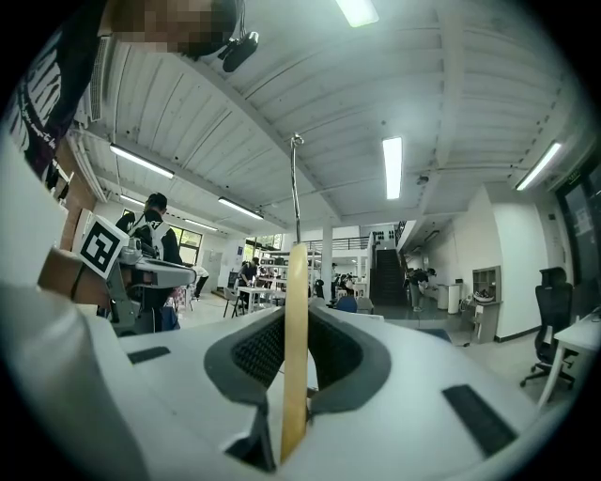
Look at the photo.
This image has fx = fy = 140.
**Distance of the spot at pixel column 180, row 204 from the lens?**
10.9 feet.

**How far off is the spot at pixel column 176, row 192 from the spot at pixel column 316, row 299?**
13.7 feet.

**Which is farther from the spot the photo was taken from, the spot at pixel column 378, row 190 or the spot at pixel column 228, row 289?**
The spot at pixel column 228, row 289.

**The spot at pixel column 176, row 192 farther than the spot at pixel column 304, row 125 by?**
4.4 feet.

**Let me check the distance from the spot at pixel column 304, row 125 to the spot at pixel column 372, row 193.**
6.2 feet.

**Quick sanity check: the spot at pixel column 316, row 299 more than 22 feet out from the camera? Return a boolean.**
False

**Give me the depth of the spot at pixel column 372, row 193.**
8.5 feet.

